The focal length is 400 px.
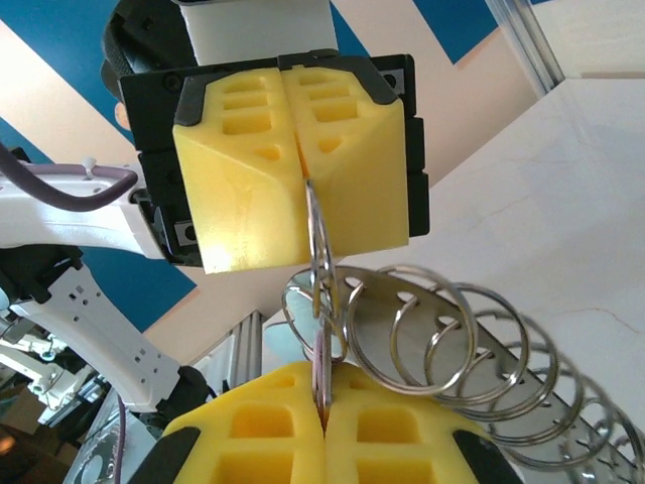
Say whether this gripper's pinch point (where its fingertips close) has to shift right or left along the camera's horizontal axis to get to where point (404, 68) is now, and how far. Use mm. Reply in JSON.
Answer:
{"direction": "right", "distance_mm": 29}

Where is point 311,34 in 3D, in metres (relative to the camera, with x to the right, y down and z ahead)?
(-0.003, -0.069, 0.132)

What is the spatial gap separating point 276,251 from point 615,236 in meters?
0.436

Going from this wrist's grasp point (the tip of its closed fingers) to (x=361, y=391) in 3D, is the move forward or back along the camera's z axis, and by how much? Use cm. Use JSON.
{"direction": "back", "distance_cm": 1.8}

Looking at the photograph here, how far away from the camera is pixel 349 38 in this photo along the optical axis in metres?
0.671

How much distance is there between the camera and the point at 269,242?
72mm

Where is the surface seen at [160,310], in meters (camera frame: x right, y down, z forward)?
(-0.333, 0.142, 0.822)

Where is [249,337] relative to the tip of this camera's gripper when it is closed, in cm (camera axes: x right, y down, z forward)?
(-14.1, 15.3, 68.4)

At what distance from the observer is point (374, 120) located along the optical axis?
79 mm

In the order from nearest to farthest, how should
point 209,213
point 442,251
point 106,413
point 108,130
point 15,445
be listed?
point 209,213, point 442,251, point 108,130, point 106,413, point 15,445

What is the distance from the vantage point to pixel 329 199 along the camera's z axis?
6.6 cm

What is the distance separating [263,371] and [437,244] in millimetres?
348

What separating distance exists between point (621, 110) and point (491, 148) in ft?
0.626

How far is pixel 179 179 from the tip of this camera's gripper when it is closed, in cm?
8.8

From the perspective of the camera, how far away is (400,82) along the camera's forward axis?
0.143 meters

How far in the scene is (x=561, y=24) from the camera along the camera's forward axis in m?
0.624

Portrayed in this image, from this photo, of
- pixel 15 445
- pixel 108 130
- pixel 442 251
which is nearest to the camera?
pixel 442 251

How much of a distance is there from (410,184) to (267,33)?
0.070m

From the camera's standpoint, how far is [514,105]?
2.449 feet

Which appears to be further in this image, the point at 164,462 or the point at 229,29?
the point at 229,29

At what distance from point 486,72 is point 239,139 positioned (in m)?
0.772

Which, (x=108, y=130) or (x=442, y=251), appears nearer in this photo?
(x=442, y=251)

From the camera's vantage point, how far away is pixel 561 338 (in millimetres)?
351

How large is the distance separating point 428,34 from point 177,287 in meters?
0.671

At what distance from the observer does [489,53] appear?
70.6 cm

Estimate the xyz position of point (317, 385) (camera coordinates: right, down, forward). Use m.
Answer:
(0.000, 0.028, 0.076)

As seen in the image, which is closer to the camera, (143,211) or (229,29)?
(229,29)
